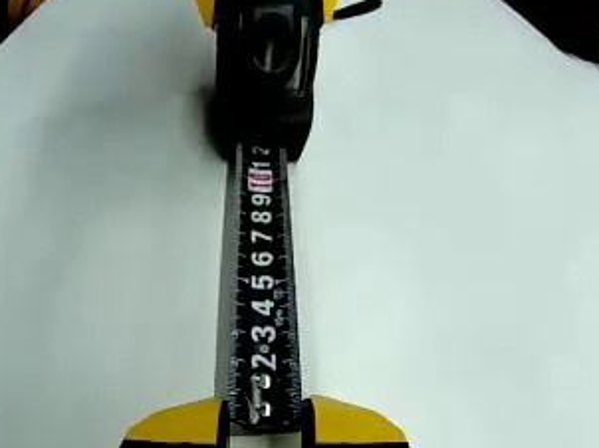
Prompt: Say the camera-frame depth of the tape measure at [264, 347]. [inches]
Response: 5.2 inches.

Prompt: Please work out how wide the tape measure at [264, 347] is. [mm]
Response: 23 millimeters.

